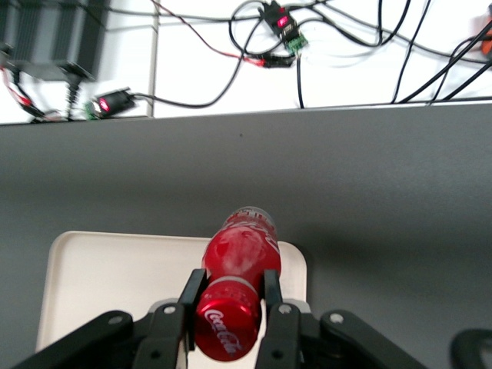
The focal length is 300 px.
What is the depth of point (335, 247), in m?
0.389
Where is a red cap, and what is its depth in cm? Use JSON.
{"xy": [227, 317], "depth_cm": 11.2}
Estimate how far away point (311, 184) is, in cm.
40.6
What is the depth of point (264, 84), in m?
0.446
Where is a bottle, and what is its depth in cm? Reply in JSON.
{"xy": [243, 249], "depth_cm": 15.8}
